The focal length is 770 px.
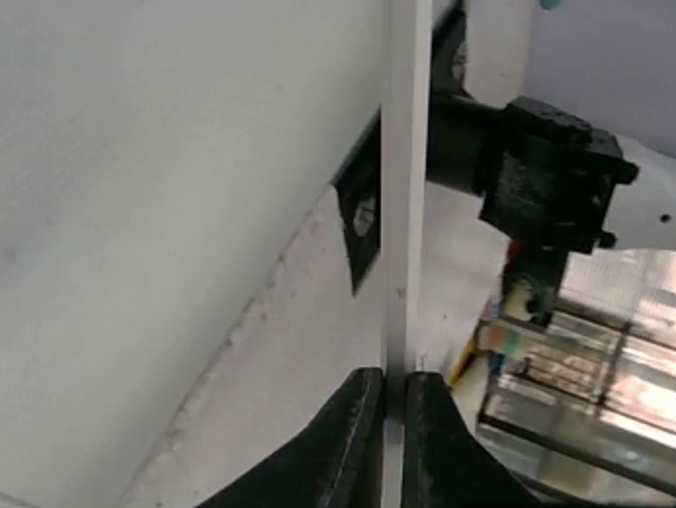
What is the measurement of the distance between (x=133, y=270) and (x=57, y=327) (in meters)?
0.040

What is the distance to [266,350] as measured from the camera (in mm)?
437

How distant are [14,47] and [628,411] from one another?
4.387 meters

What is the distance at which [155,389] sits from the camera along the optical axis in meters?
0.345

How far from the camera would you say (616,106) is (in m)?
0.809

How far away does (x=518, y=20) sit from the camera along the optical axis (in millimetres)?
715

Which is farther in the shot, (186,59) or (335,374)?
(335,374)

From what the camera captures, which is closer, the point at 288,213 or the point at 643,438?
the point at 288,213

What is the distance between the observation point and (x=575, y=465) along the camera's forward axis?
14.137 feet

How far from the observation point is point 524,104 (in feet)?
1.676

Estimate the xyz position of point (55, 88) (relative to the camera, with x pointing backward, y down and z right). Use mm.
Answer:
(-243, -49, -84)

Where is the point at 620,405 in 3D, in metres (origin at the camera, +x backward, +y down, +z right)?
(-4.147, 0.857, 1.599)

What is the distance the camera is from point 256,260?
396mm

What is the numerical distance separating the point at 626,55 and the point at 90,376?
0.648 metres

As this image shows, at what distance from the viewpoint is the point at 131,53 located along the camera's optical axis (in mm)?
269

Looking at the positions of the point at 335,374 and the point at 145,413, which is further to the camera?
the point at 335,374

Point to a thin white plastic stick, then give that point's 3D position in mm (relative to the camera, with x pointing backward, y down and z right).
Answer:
[411, 110], at (-125, -23, 12)

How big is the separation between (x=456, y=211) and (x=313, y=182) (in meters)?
0.324
